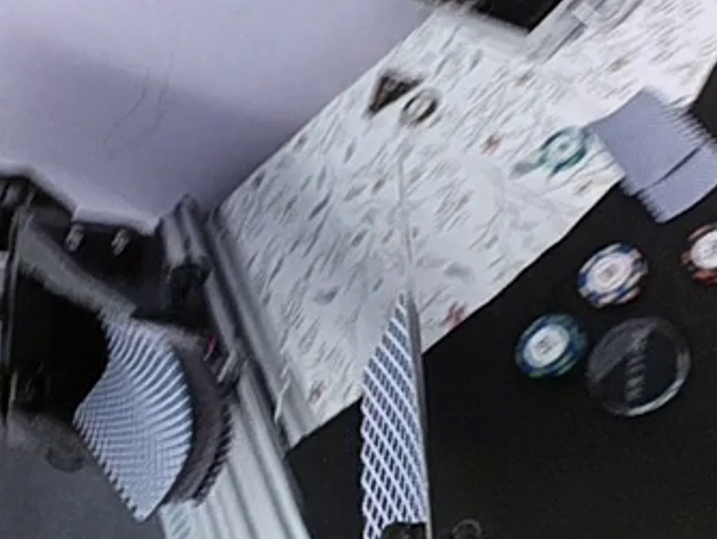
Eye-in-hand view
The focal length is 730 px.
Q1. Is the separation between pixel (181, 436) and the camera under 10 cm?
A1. No

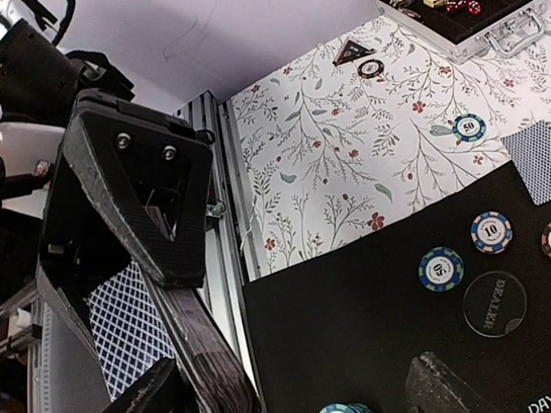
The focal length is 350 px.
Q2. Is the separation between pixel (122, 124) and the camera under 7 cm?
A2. No

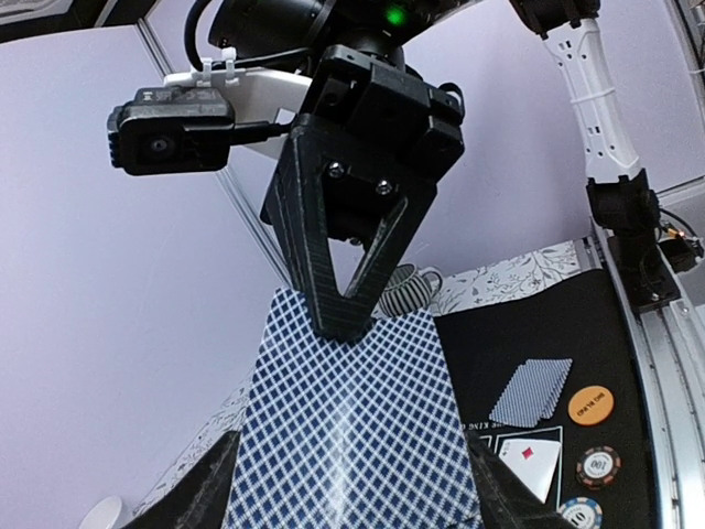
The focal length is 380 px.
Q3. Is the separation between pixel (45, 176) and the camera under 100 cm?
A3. Yes

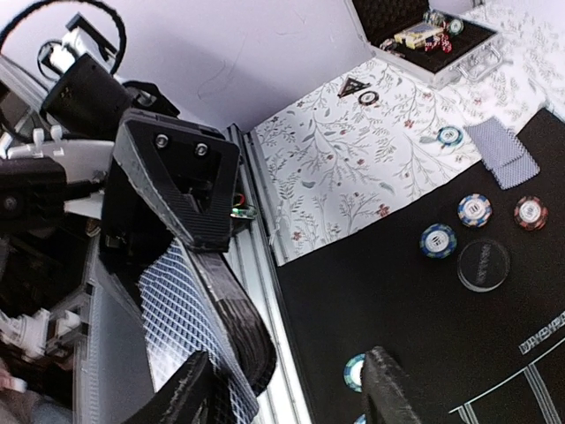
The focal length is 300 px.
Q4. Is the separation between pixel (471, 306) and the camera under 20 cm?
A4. No

